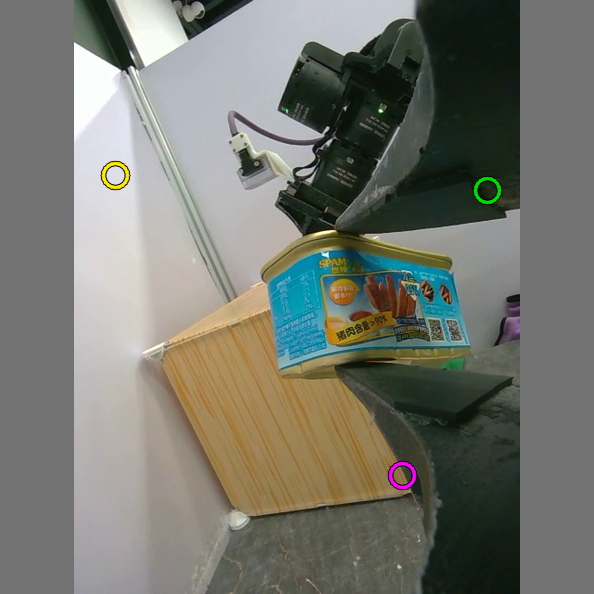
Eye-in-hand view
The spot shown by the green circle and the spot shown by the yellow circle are 736 mm apart.
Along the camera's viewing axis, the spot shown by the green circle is 88 mm out.
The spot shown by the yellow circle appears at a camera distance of 681 mm.
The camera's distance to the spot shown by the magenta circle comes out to 481 mm.
